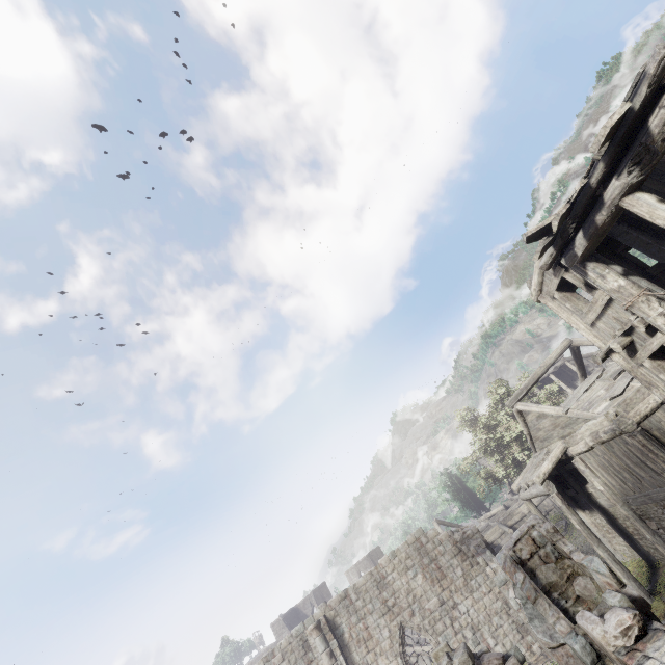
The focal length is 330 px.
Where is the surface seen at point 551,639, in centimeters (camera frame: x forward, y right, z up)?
(561, 369, -518)

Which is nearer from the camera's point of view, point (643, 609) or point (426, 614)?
point (643, 609)

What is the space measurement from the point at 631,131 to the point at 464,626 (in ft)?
71.0

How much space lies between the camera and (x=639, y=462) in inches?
478

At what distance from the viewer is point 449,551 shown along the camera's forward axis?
18.6 meters

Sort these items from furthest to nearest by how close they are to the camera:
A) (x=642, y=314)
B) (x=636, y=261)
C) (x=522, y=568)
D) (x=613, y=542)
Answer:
(x=613, y=542) → (x=636, y=261) → (x=642, y=314) → (x=522, y=568)

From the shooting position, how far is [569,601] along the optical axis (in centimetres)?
601

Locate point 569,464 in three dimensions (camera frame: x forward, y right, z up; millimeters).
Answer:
(16547, 11816, -6593)

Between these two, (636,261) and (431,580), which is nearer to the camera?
(636,261)

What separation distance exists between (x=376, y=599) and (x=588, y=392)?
15.4 metres

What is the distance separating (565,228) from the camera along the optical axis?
8305 millimetres

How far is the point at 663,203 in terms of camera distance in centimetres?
653

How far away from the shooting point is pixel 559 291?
10.2 meters

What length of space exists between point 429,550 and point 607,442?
11.2 metres

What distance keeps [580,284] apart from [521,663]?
1101 centimetres

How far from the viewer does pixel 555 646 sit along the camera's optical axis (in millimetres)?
5543

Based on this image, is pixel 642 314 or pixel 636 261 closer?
pixel 642 314

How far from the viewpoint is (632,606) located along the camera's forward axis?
4938mm

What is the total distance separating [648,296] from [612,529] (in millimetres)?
15382

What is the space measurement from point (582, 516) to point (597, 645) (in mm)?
17186

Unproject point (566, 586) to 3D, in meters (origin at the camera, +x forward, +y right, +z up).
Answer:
(6.16, 4.34, -4.71)

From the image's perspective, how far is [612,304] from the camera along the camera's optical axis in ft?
29.2

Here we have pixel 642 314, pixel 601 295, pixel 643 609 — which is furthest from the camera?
pixel 601 295
